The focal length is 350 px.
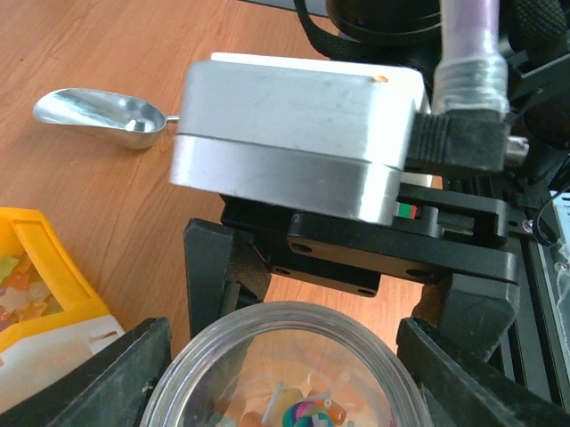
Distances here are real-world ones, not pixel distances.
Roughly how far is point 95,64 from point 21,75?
8.5cm

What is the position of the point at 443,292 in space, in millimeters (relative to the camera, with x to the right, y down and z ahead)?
(50, 24, 108)

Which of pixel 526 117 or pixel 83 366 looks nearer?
pixel 83 366

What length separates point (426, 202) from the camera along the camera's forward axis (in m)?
0.114

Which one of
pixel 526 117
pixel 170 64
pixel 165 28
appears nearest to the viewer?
pixel 526 117

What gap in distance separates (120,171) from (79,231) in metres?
0.076

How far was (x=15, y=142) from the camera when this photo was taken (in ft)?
1.213

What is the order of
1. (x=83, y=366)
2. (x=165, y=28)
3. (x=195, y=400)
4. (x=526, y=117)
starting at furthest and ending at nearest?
(x=165, y=28) → (x=526, y=117) → (x=195, y=400) → (x=83, y=366)

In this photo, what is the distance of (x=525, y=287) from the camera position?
34.0 cm

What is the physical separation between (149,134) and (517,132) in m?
0.394

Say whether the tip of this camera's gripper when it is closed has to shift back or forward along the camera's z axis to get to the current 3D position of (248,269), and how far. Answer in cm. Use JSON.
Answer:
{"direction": "forward", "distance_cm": 4.6}

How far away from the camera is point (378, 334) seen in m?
0.304

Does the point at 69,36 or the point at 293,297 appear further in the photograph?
the point at 69,36

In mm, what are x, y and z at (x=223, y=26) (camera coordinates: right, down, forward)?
(-86, -278, 508)

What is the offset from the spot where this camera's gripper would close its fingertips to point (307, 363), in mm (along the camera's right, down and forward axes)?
(6, 7, 1)

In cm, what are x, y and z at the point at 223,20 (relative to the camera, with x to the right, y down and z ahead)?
(-8.7, -29.2, 51.6)

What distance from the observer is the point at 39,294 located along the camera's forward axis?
287 millimetres

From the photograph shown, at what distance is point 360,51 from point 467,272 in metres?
0.095

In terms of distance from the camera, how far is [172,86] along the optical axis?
0.435 metres

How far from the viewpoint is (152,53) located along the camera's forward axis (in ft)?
1.519

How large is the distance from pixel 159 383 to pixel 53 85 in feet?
1.509

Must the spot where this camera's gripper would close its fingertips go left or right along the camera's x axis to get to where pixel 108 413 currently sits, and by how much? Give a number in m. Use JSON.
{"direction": "left", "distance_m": 0.034}

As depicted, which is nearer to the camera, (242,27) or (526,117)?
(526,117)

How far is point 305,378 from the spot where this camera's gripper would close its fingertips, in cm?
1.3

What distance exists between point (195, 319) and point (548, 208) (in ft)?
1.381

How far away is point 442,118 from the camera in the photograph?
62 millimetres

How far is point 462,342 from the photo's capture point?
0.332 feet
